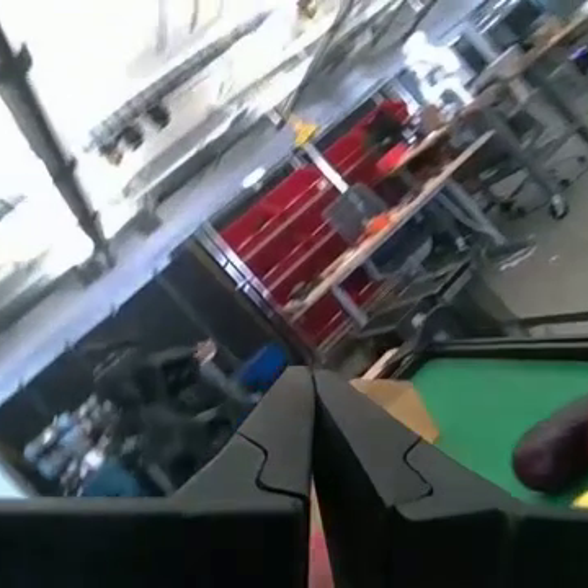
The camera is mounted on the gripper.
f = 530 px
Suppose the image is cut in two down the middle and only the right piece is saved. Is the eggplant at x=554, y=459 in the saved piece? yes
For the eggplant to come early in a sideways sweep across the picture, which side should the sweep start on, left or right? right
